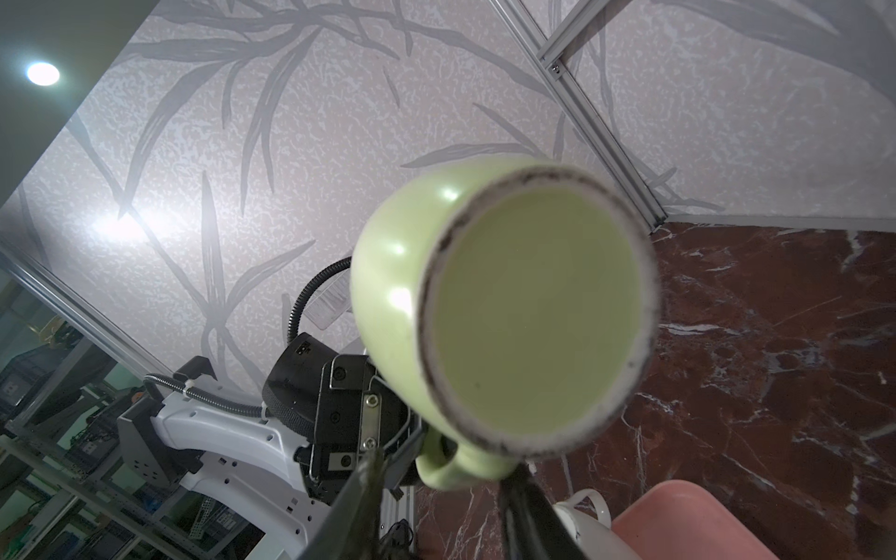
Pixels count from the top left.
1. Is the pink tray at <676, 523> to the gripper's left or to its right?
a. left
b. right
b
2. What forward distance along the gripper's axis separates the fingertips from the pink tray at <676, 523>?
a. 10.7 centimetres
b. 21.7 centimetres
a
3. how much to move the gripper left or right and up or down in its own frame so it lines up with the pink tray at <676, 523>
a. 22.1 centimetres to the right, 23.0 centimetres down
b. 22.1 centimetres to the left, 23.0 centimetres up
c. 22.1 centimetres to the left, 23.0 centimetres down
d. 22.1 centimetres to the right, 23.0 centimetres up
a
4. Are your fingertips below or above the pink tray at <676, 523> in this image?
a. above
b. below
a
